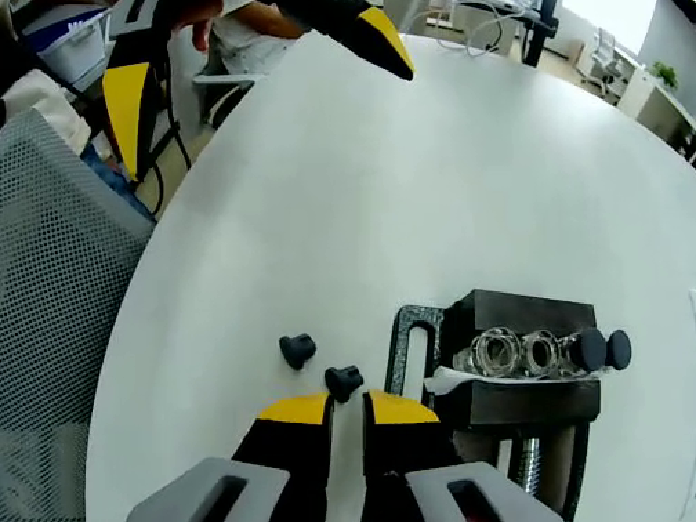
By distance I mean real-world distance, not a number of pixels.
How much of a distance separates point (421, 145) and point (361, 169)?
0.063 m

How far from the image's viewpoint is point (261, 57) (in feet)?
2.362

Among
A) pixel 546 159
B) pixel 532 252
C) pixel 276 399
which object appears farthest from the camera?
pixel 546 159

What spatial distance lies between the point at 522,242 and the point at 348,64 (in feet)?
0.995

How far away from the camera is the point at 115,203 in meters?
0.167

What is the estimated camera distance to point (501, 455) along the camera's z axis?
9.9 centimetres

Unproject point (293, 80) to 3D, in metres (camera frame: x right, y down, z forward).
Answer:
(-0.064, -0.212, 0.294)

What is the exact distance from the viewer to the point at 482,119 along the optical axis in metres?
0.263

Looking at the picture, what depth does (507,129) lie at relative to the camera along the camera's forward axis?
0.848 ft

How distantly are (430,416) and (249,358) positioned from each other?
103 millimetres

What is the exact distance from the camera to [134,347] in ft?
0.476

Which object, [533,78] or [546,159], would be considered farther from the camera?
[533,78]

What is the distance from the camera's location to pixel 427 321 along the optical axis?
155mm

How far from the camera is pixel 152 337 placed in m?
0.150

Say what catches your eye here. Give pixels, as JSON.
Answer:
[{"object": "grey mesh chair", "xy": [13, 361]}]

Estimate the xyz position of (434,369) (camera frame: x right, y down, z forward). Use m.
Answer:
(0.045, 0.057, 0.141)

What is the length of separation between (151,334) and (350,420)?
0.130m

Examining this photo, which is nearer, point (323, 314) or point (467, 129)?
point (323, 314)
